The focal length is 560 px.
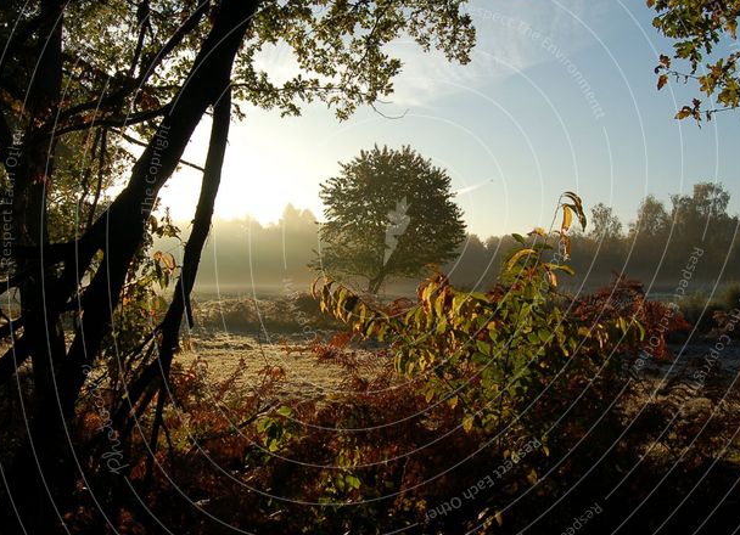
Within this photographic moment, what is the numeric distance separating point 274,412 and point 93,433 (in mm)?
1762

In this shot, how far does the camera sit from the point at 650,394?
5.26 metres

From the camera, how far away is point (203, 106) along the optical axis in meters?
2.62

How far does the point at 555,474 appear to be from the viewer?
4364 mm

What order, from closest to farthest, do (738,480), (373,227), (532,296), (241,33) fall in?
(241,33) < (532,296) < (738,480) < (373,227)

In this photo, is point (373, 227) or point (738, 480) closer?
point (738, 480)

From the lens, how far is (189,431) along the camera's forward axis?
484 centimetres

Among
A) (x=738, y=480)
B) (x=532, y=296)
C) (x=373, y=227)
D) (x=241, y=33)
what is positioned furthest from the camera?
(x=373, y=227)

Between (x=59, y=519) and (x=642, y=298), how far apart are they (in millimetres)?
4081

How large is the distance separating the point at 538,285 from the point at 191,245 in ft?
7.40

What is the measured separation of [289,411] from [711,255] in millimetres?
19818

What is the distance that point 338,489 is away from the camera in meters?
4.39

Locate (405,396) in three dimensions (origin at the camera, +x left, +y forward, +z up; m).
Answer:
(-0.33, 5.10, -1.17)

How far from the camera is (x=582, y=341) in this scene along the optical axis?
398 centimetres

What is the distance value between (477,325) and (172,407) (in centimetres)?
326

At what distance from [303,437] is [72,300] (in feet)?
8.18

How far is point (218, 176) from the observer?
9.06 ft

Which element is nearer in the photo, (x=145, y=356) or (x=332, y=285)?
(x=145, y=356)

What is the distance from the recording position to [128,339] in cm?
480

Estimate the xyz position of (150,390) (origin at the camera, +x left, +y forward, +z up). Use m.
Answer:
(1.16, 3.06, -0.66)

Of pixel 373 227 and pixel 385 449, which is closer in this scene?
pixel 385 449

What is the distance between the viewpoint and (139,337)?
15.8ft

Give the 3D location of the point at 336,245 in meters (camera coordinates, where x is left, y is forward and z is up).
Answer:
(0.88, 15.06, 0.59)
